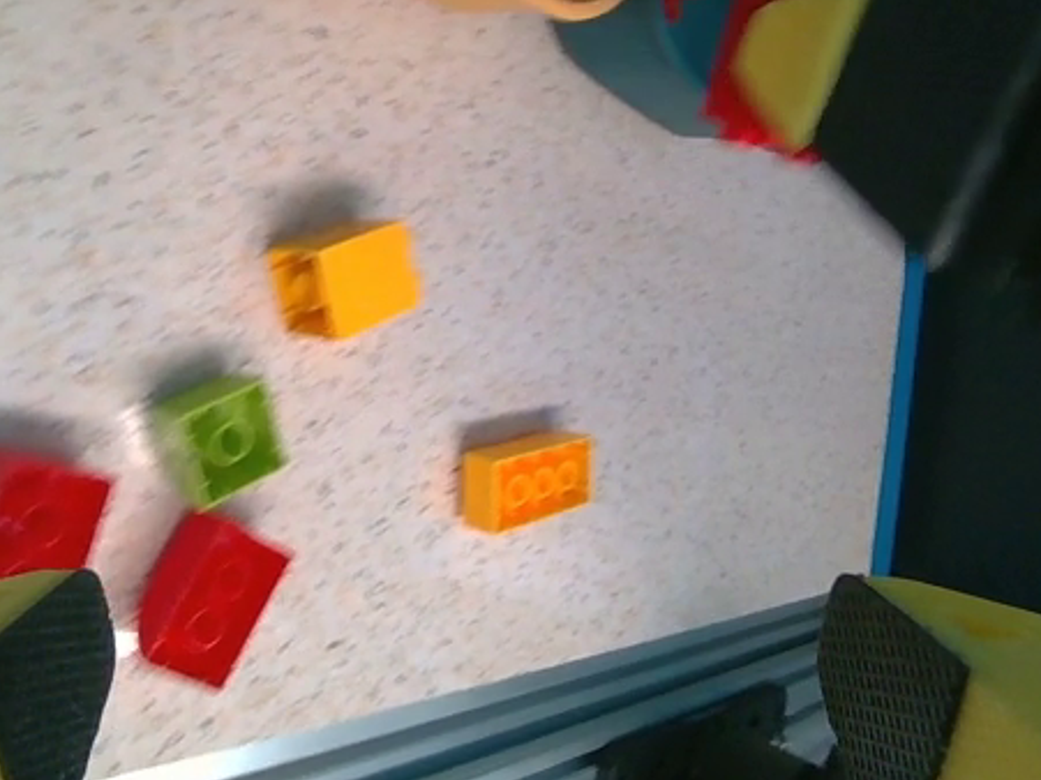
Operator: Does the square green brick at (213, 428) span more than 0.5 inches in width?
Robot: Yes
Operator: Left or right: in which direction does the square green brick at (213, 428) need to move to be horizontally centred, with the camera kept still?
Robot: Right
